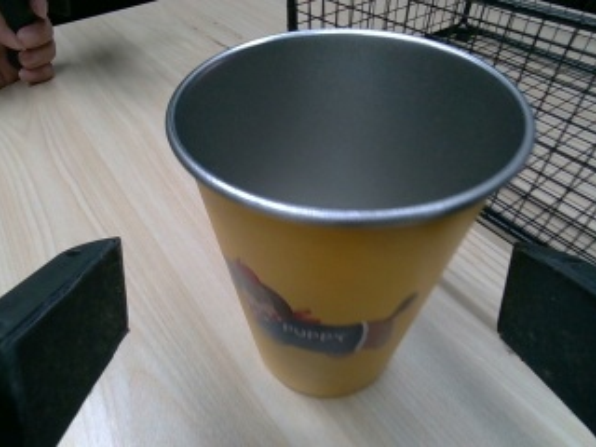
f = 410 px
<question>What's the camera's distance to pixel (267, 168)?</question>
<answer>About 0.150 m.</answer>
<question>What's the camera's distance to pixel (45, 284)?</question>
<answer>About 0.067 m.</answer>
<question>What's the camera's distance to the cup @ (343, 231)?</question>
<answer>About 0.075 m.</answer>
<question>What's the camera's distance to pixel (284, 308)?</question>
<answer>About 0.106 m.</answer>
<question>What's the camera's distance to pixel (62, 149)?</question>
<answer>About 0.273 m.</answer>
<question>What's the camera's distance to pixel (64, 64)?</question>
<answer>About 0.369 m.</answer>
